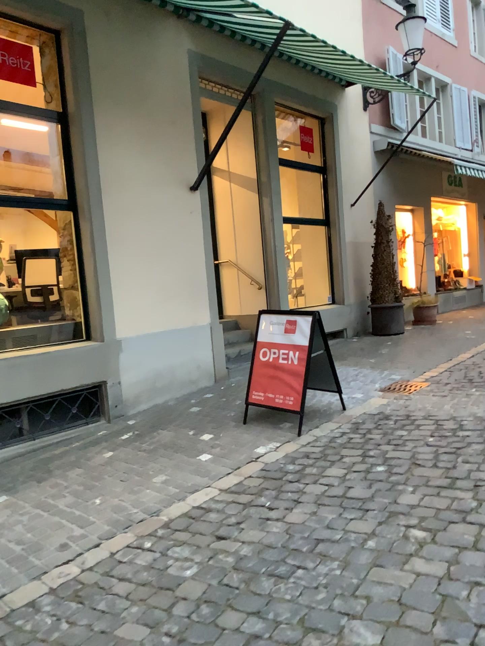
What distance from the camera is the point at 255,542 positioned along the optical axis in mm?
2754

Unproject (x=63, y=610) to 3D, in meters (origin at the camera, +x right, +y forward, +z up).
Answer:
(-0.81, 2.42, -1.34)

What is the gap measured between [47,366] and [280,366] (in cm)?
209

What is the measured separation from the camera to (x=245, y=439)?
4.45m

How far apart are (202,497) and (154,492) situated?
1.21 feet

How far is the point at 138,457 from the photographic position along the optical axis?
423cm

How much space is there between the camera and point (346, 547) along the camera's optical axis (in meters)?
2.57

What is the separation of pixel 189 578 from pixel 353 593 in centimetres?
78

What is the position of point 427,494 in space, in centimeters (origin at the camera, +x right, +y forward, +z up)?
(103, 298, -100)

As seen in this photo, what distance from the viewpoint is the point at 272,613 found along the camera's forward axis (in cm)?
215

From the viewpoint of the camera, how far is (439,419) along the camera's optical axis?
4.30 m

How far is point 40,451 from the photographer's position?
14.7ft

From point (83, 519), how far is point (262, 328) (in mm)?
2259

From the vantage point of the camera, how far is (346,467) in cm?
360

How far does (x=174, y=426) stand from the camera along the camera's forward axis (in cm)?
486

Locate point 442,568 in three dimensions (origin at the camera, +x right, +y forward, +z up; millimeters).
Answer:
(854, 2275, -1072)
